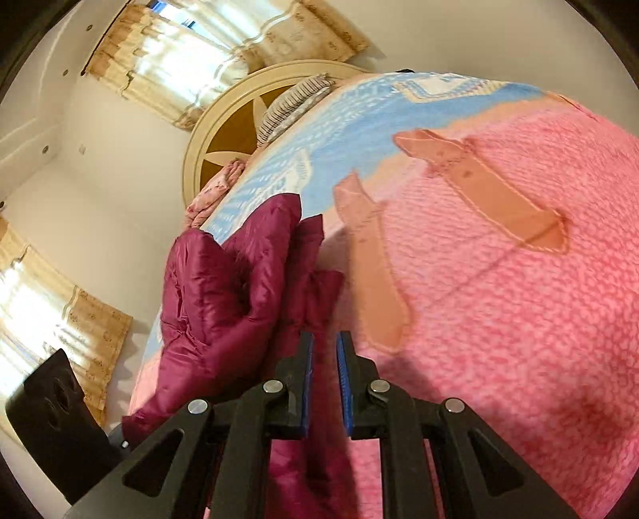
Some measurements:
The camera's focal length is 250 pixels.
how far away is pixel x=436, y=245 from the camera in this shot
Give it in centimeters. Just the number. 15.2
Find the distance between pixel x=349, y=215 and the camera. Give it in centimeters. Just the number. 26.5
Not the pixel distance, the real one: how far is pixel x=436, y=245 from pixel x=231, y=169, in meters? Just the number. 1.647
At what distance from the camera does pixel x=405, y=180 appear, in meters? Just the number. 0.227
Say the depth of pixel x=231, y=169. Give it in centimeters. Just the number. 147.7
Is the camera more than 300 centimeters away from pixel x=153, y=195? No
